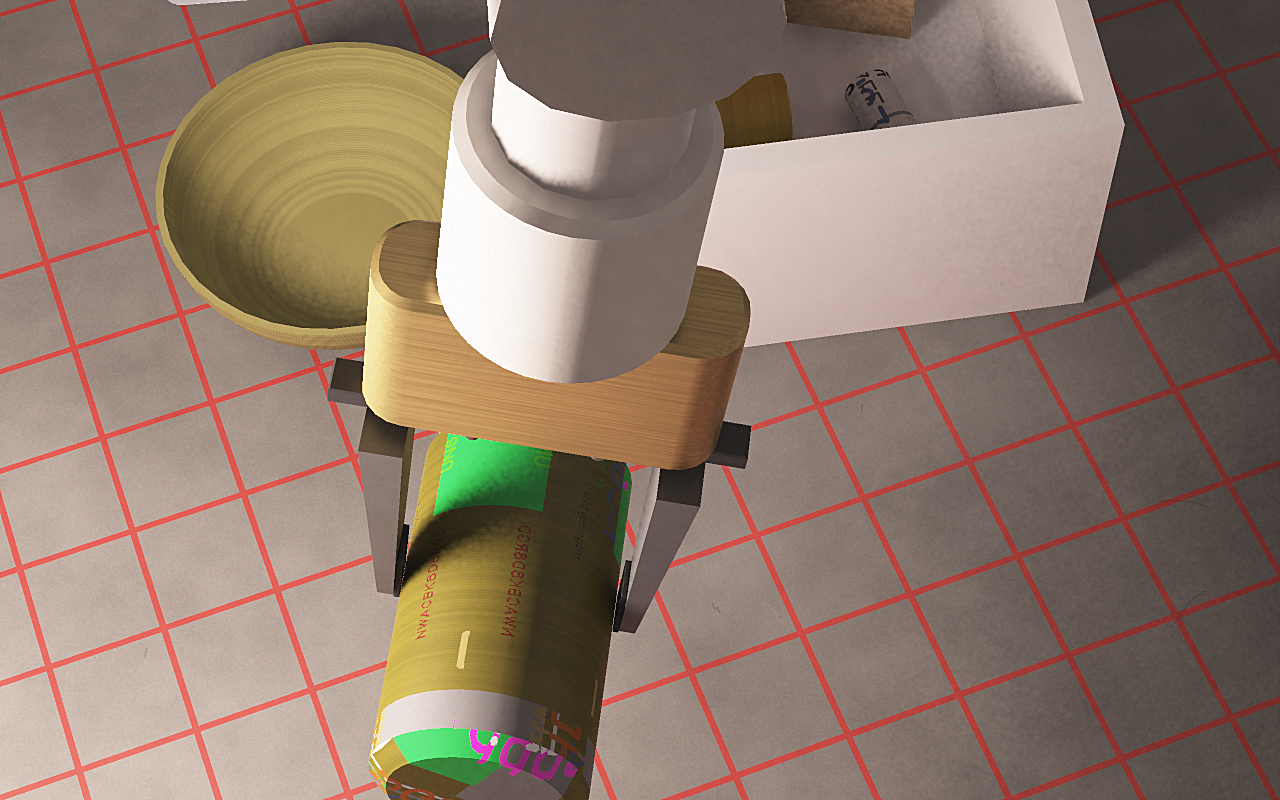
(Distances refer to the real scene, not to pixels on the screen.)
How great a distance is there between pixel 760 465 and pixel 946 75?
207 mm

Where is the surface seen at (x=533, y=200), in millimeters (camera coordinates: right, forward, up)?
(-24, 600, 45)

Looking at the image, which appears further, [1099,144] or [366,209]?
[366,209]

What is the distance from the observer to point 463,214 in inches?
24.34

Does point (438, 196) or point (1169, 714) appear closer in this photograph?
point (1169, 714)

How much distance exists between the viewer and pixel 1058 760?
38.76 inches

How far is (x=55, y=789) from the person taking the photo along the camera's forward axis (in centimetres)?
98.5

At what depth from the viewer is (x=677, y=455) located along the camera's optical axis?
702 mm

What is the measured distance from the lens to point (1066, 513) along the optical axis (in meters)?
1.037

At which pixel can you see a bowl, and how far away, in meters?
(304, 184), 1.117 meters

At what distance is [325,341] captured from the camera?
103.2 centimetres

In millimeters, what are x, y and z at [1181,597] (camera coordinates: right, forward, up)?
(206, 1018, -75)

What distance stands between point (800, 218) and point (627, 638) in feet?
0.564

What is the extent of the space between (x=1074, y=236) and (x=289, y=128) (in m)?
0.327

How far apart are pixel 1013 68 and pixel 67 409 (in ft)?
1.345

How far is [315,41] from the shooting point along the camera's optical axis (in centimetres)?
116.3

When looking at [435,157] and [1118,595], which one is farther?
[435,157]

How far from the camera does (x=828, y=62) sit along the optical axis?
1.149 m
